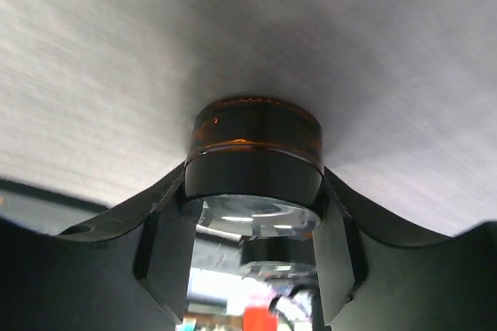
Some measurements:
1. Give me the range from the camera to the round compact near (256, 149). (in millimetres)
The round compact near (256, 149) appears at a camera distance of 100 millimetres.
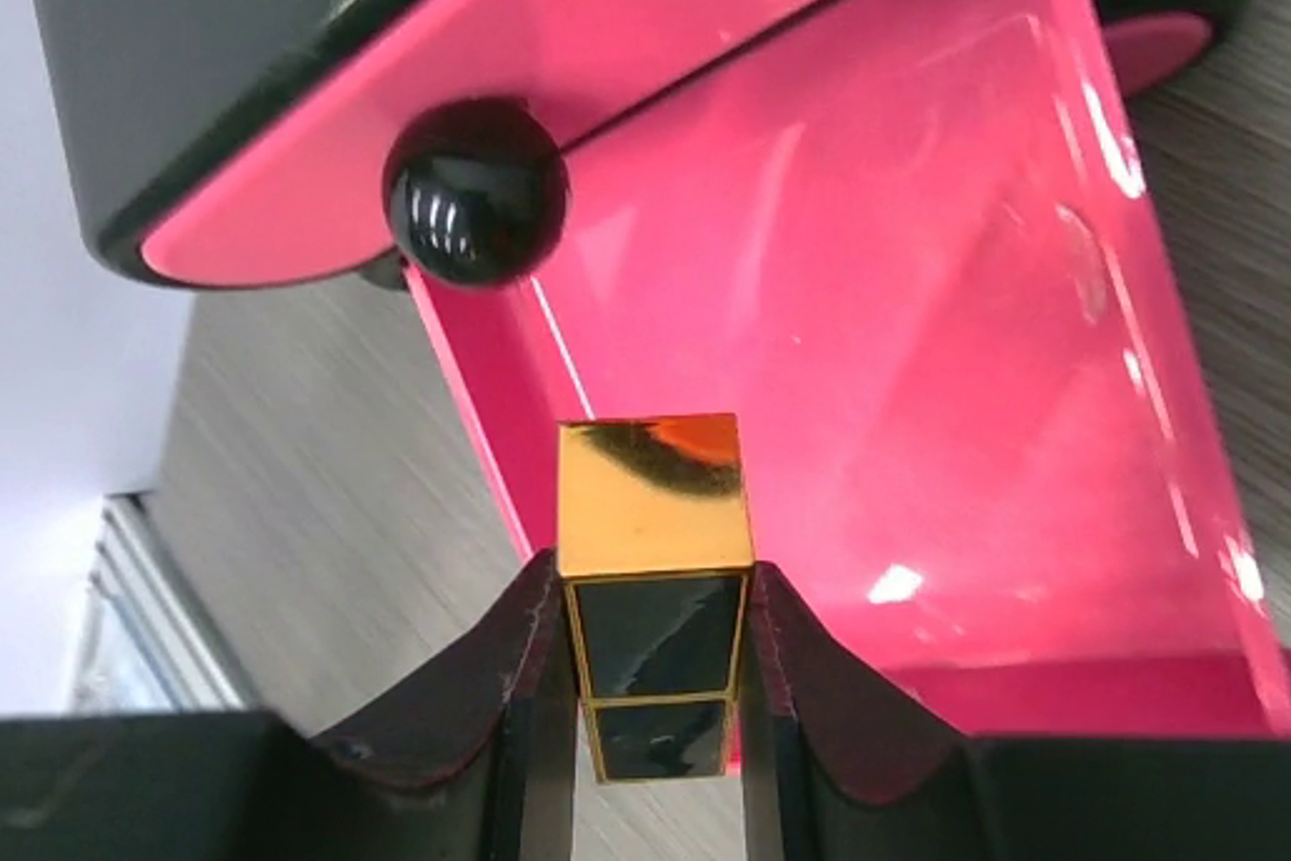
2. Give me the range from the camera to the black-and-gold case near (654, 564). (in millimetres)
The black-and-gold case near (654, 564) appears at a camera distance of 123 millimetres.
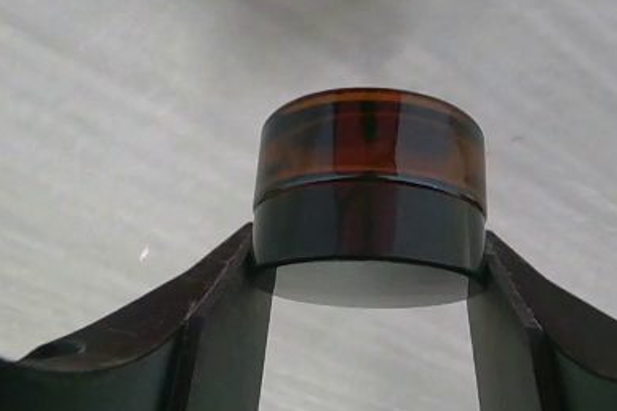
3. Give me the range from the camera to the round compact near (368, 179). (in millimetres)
The round compact near (368, 179) appears at a camera distance of 113 millimetres.
